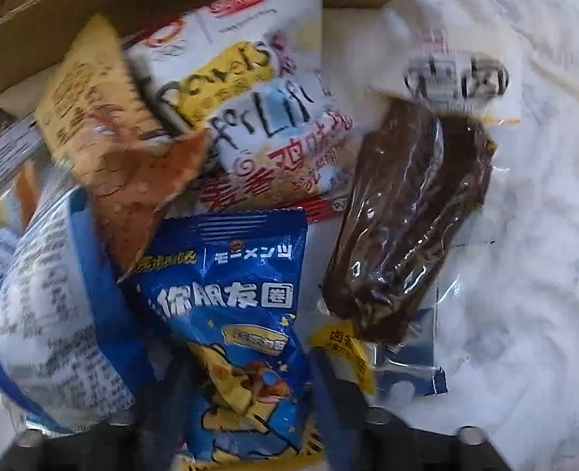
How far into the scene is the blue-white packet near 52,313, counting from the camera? 7.4cm.
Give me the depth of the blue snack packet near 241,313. 10.0cm.
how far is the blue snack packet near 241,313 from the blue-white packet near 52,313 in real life 6.0cm.
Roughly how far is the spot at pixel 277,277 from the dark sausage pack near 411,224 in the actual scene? 4.9cm.
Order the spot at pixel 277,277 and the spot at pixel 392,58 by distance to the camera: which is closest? The spot at pixel 277,277.
